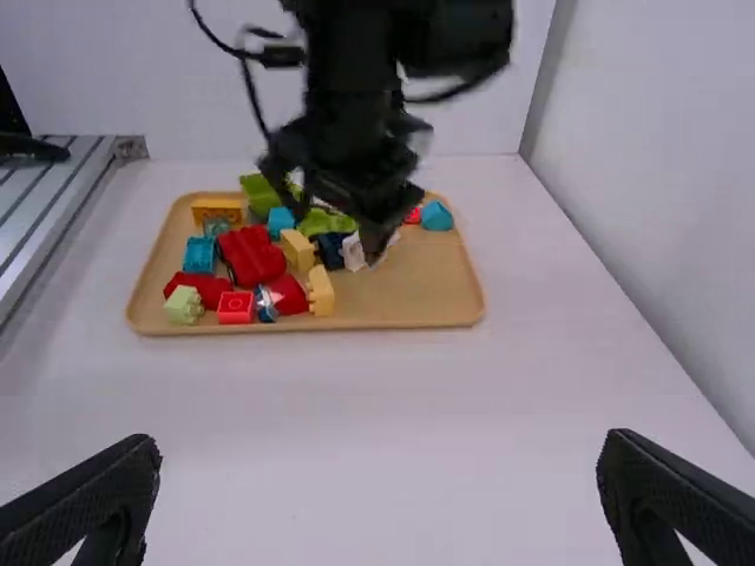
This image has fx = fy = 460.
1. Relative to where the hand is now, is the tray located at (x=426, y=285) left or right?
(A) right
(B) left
(A)
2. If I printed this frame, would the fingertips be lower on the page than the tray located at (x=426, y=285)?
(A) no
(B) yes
(B)
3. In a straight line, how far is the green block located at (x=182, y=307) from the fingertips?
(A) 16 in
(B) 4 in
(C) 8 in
(A)
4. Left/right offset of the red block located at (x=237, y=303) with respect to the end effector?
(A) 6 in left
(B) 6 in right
(A)
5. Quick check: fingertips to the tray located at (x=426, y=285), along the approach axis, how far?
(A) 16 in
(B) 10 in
(A)
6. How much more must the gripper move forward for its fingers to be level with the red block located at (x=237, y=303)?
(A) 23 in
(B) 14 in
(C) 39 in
(B)
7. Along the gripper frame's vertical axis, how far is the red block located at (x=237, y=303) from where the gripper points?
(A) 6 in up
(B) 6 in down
(B)
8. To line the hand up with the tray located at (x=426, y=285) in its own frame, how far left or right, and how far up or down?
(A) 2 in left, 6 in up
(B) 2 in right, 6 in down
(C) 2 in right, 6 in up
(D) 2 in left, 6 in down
(B)
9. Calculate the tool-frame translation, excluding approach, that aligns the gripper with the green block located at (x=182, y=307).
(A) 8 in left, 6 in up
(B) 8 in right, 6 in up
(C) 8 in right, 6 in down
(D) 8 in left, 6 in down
(D)
